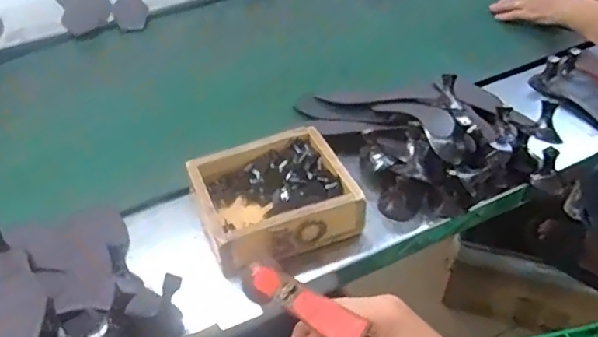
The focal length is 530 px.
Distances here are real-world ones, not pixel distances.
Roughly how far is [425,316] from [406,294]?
7.3 centimetres

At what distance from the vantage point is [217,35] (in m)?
1.211

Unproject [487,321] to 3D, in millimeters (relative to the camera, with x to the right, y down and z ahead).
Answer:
(481, 390, 1454)

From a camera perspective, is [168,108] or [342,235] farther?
[168,108]

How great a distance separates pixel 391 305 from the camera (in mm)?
411

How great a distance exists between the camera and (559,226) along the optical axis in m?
1.244

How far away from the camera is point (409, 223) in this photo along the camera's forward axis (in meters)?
0.666

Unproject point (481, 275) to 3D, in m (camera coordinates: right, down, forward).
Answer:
(0.442, 0.261, 1.375)

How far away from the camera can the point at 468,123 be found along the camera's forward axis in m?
0.652

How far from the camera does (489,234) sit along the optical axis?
1.298 metres

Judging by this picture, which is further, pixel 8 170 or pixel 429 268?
pixel 429 268

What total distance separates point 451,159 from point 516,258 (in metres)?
0.720

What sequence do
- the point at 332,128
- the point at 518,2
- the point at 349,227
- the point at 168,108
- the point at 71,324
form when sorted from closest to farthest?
the point at 71,324
the point at 349,227
the point at 332,128
the point at 518,2
the point at 168,108

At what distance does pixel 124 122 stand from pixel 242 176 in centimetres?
60.7

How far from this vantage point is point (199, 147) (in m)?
1.241

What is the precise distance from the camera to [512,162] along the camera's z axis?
732 millimetres

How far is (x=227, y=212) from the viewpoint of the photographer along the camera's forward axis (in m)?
0.661

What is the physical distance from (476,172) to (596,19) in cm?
39.7

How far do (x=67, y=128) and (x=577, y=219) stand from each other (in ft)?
3.715

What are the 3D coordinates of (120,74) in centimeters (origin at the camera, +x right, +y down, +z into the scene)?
(-40.3, -21.2, 115.0)

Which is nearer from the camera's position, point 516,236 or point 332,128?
point 332,128

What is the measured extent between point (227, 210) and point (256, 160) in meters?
0.075

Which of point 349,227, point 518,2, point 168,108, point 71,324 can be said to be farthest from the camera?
point 168,108
